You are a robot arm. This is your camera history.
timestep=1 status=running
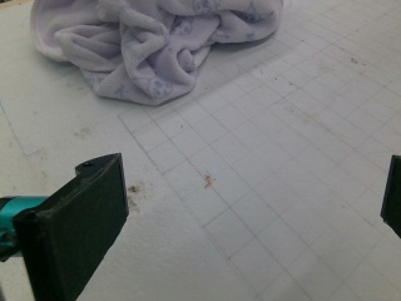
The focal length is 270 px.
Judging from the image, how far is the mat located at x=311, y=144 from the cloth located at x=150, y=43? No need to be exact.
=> 15 cm.
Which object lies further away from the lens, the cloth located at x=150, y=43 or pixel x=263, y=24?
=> Pixel x=263, y=24.
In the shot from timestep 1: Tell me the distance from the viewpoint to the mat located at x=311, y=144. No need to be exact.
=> 19 cm.
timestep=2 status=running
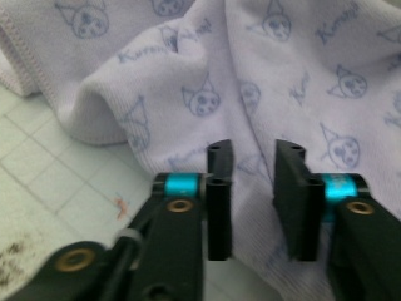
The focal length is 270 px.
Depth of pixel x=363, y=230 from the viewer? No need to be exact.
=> 6 cm.
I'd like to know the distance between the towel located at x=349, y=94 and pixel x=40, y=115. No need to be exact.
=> 18 cm.
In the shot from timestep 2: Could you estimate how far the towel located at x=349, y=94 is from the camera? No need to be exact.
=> 15 cm.
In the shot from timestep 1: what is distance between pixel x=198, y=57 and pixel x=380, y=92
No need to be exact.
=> 16 cm.
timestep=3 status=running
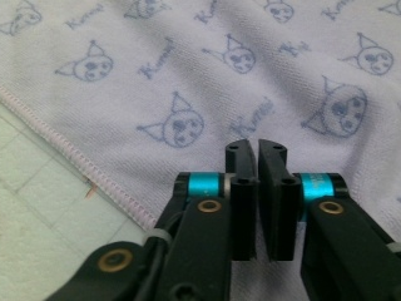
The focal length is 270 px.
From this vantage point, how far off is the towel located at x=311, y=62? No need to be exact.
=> 12 cm.
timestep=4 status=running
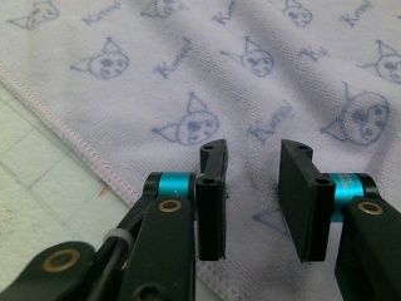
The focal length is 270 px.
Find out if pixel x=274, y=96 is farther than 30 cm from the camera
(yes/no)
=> No.
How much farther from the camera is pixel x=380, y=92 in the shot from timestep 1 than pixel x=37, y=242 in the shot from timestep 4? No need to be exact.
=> 11 cm.
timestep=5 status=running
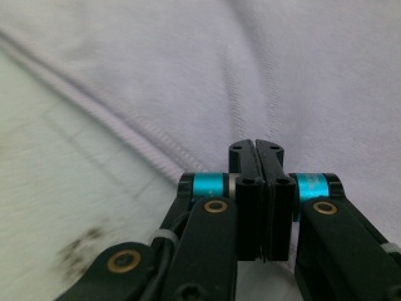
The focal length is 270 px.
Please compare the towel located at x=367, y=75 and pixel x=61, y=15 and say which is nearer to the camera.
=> The towel located at x=367, y=75.
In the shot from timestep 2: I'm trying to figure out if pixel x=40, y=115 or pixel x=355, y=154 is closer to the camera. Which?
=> Pixel x=355, y=154.
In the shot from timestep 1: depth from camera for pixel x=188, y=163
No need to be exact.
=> 19 cm.
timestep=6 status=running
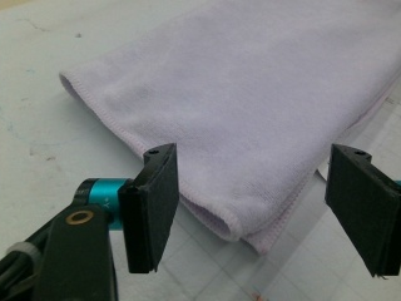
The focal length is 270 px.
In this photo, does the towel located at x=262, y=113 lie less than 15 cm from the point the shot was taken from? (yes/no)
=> No.
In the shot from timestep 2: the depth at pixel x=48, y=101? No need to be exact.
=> 17 cm.
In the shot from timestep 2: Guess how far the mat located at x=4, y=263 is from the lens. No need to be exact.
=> 13 cm.
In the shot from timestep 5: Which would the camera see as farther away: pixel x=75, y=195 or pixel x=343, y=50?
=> Pixel x=343, y=50.
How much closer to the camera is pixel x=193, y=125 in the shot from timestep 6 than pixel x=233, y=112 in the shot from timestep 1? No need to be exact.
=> 4 cm.
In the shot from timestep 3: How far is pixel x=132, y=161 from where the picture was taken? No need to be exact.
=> 12 cm.
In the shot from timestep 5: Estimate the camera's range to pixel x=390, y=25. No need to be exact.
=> 16 cm.
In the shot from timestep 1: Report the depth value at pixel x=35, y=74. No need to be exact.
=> 27 cm.
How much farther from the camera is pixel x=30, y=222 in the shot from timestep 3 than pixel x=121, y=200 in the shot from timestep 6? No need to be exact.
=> 4 cm.
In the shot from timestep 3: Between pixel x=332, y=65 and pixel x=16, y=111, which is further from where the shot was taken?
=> Pixel x=16, y=111.
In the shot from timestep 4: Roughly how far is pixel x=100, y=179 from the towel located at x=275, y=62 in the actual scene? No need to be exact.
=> 10 cm.
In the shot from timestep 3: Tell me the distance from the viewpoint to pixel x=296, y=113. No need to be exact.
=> 11 cm.
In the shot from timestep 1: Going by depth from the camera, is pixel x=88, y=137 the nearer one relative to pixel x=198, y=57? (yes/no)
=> Yes.
